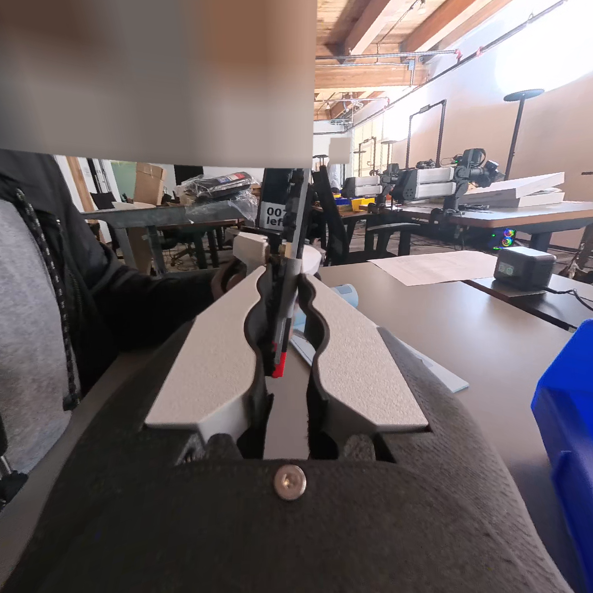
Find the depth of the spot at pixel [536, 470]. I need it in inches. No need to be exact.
The camera is 8in from the spot at pixel [536, 470].
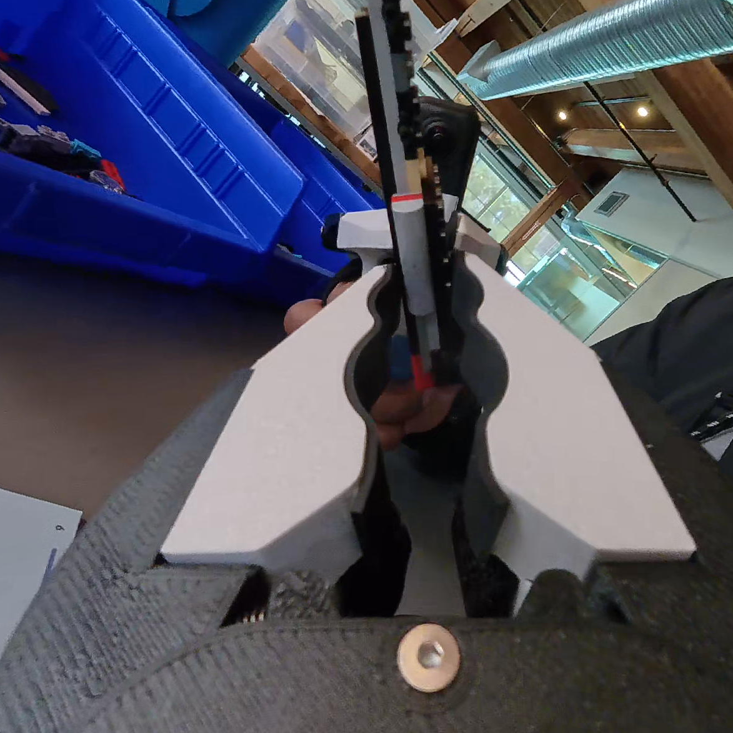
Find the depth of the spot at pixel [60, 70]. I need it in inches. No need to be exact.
The camera is 16in from the spot at pixel [60, 70].
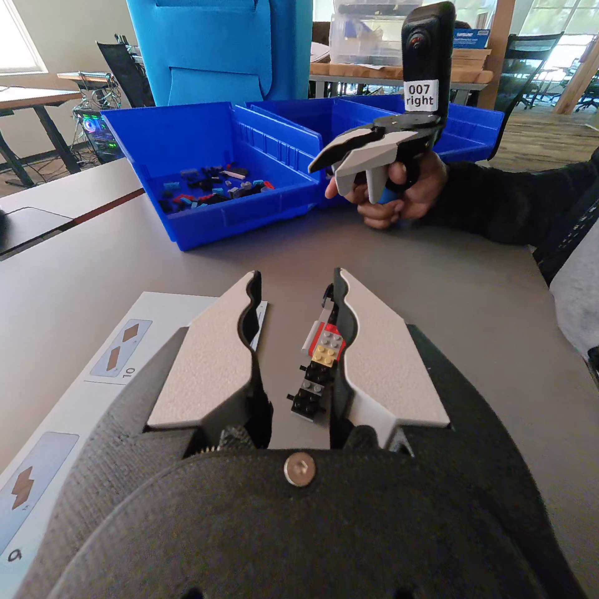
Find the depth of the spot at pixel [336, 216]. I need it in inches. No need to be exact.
The camera is 15in from the spot at pixel [336, 216].
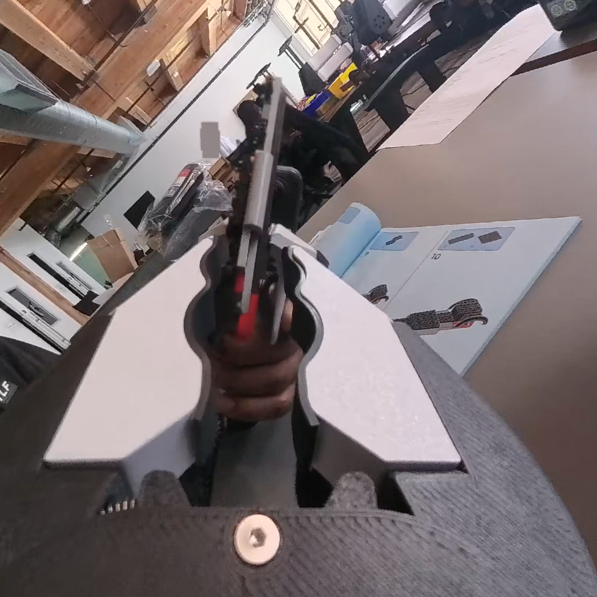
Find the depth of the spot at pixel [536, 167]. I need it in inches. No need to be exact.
The camera is 12in from the spot at pixel [536, 167].
